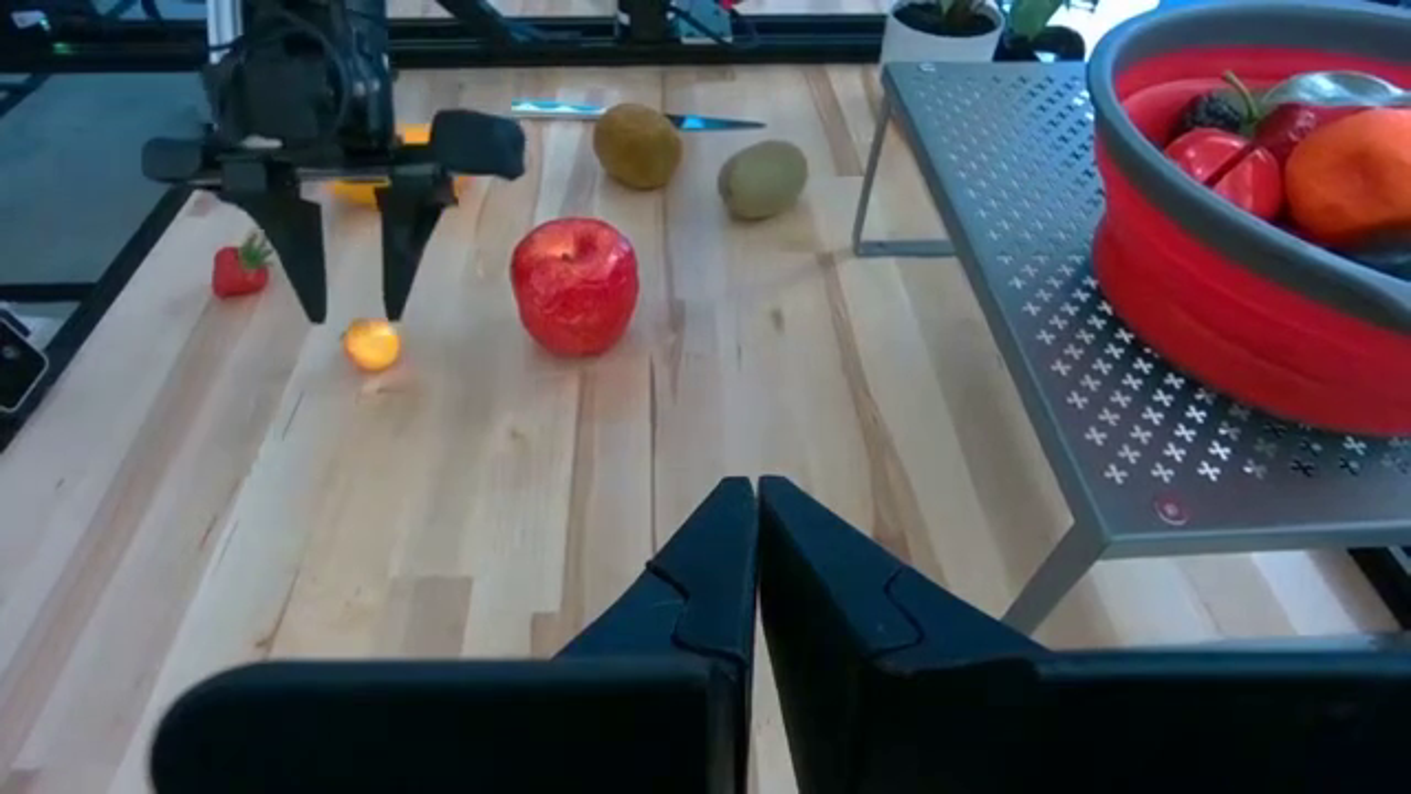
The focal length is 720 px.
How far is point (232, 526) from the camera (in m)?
0.367
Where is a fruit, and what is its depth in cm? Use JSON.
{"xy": [633, 133], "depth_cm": 53.8}
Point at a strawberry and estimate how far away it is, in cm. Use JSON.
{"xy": [243, 263], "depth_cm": 47.7}
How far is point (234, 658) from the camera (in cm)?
32.3
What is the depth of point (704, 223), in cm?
54.0
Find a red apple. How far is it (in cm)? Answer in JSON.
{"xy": [576, 256], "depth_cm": 40.7}
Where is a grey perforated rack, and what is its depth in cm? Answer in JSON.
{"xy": [1193, 477], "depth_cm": 23.1}
